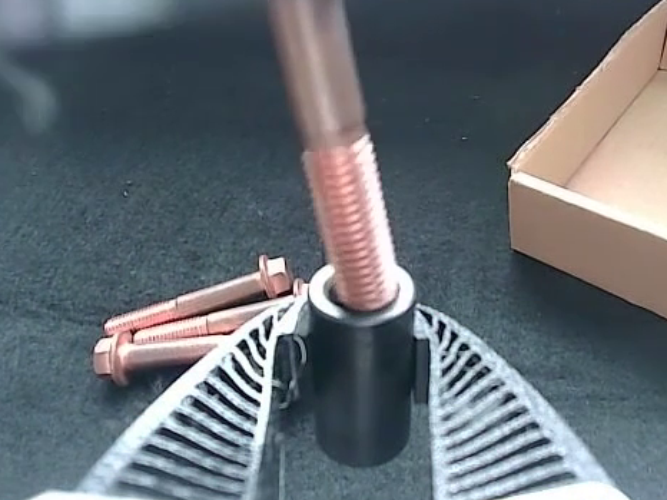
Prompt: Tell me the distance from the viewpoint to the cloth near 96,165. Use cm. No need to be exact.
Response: 36 centimetres

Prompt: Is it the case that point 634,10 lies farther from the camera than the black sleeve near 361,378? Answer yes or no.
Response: Yes

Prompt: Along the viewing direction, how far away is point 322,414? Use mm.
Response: 129 millimetres

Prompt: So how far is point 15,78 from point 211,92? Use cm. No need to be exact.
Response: 15 centimetres

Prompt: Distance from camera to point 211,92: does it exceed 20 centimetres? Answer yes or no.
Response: Yes

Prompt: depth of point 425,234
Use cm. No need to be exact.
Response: 28 centimetres

